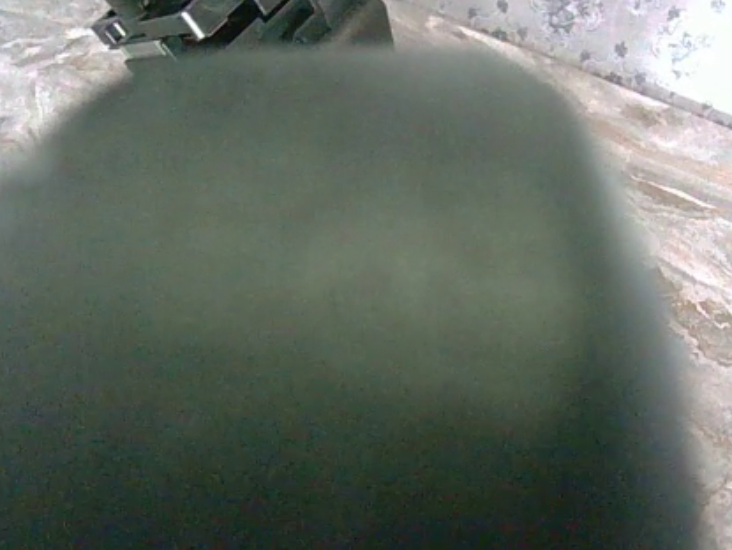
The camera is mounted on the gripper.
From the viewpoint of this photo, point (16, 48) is 557 mm away.
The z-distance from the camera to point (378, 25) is 239 mm.
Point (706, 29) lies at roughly 555 mm from the camera.
